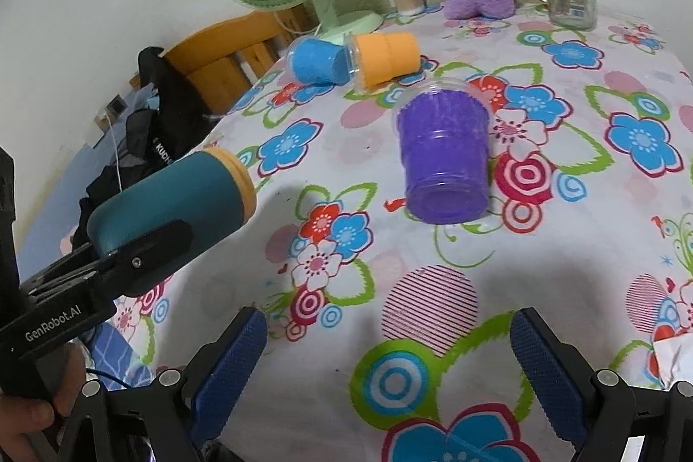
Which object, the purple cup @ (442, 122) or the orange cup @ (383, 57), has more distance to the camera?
The orange cup.
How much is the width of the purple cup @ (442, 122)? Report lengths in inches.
2.2 inches.
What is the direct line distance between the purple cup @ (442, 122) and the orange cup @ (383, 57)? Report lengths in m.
0.183 meters.
